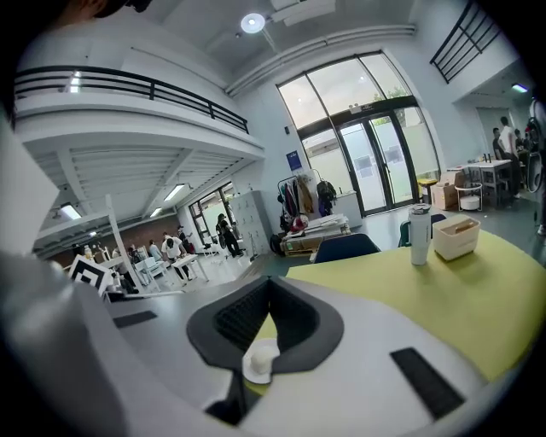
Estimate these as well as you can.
[request] Distance from camera: which is greater, pixel (365, 212) or pixel (156, 203)?
Options: pixel (365, 212) | pixel (156, 203)
[reply] pixel (156, 203)
[request] Judging by depth only, is pixel (267, 145) nearer to the viewer than pixel (372, 161)?
Options: Yes | No
[reply] No
[request] the depth at pixel (305, 125)?
Options: 178 cm | 294 cm
[reply] 294 cm
[request] I'd like the distance from the camera to pixel (267, 208).
Options: 548 cm | 376 cm
[reply] 376 cm
